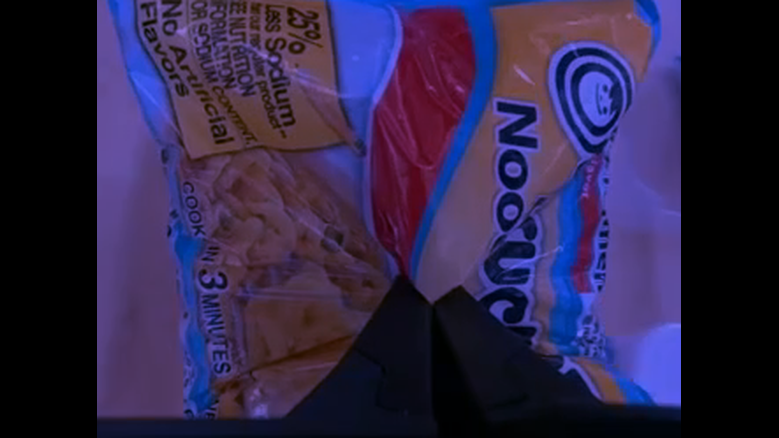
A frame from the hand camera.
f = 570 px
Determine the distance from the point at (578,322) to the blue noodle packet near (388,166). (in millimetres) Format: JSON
{"value_mm": 55}
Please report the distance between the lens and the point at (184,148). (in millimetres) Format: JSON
{"value_mm": 112}
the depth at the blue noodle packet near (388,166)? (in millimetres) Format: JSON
{"value_mm": 108}
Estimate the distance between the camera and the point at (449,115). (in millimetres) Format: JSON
{"value_mm": 111}
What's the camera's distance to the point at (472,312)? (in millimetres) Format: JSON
{"value_mm": 88}
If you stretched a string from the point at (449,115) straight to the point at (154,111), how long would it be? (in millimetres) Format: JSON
{"value_mm": 59}
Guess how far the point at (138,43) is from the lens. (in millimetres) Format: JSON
{"value_mm": 108}
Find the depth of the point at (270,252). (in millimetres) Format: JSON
{"value_mm": 113}
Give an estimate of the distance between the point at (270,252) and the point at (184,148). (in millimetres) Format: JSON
{"value_mm": 27}
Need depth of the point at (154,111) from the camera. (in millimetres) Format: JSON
{"value_mm": 110}
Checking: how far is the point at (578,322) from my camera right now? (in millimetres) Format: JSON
{"value_mm": 125}
